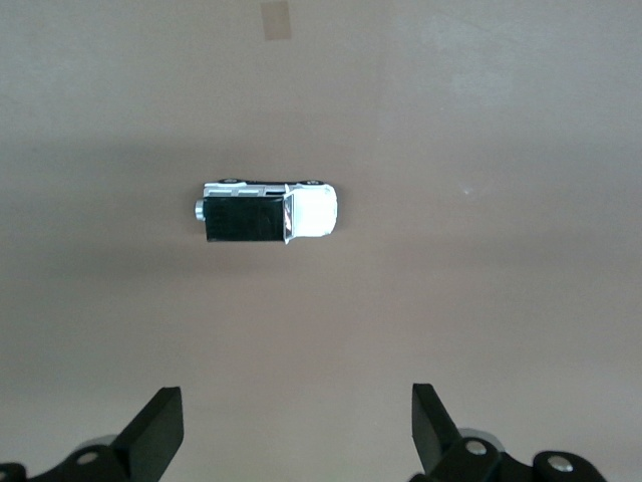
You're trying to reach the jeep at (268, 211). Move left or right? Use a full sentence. The jeep at (268, 211) lies to the gripper's left.
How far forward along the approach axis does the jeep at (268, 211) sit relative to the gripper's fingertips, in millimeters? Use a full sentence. Ignoring sideways offset, the jeep at (268, 211) is ahead of the fingertips along the approach axis by 192 millimeters.
